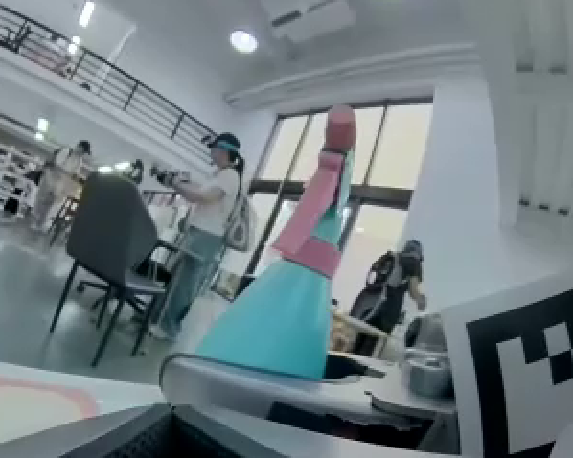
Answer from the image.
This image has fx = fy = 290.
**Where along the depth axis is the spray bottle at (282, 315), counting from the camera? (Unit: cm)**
14.1

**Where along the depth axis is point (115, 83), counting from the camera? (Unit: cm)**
490.6

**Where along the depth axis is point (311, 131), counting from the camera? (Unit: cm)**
603.9

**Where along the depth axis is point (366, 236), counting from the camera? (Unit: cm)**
465.1

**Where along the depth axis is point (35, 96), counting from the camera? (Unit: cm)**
374.5

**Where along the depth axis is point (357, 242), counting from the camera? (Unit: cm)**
469.0

